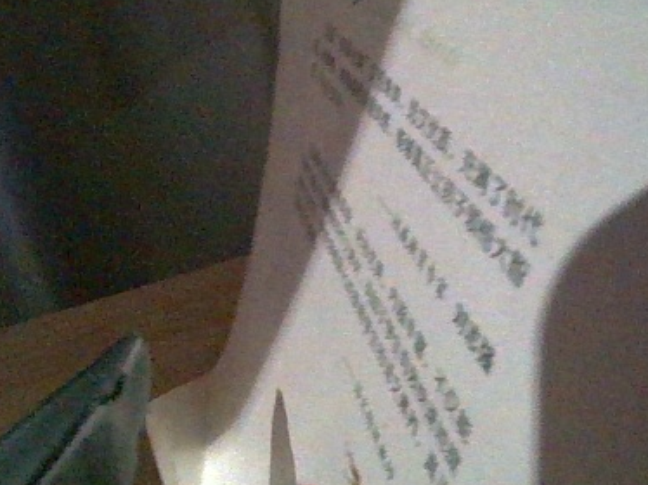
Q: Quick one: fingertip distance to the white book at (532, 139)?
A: 4 cm
